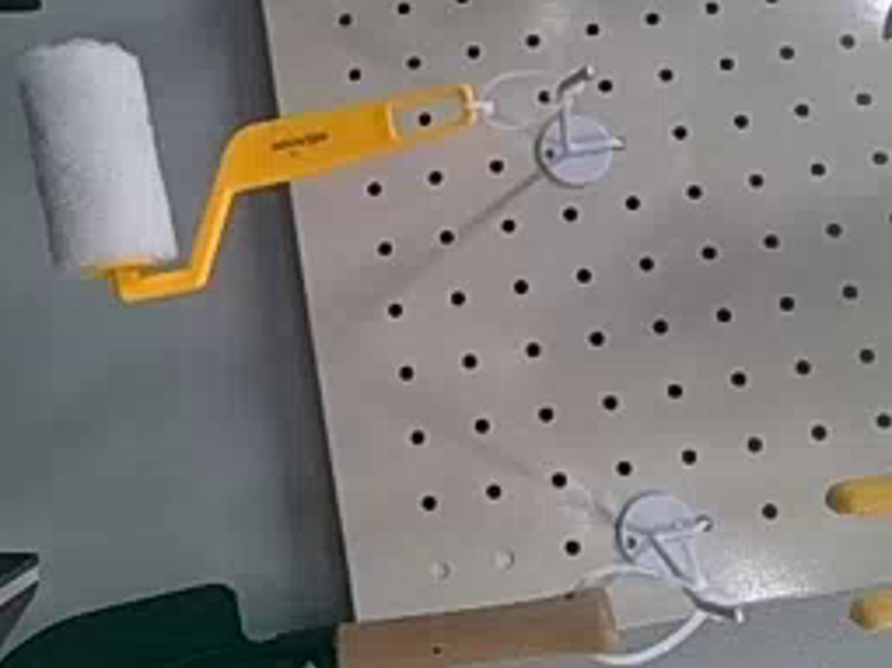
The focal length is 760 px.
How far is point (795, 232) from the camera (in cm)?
34.2
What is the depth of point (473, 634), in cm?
24.2
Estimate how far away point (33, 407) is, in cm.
38.4
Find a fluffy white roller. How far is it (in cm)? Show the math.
Pixel: (106, 204)
Edges: (75, 44), (117, 264)
Apparent size = √((117 − 75)² + (264 − 44)²) = 224 px
Actual size ≈ 7.6 cm
Depth = focal length × actual size / apparent size = 760 × 7.6 / 224 = 25.8 cm
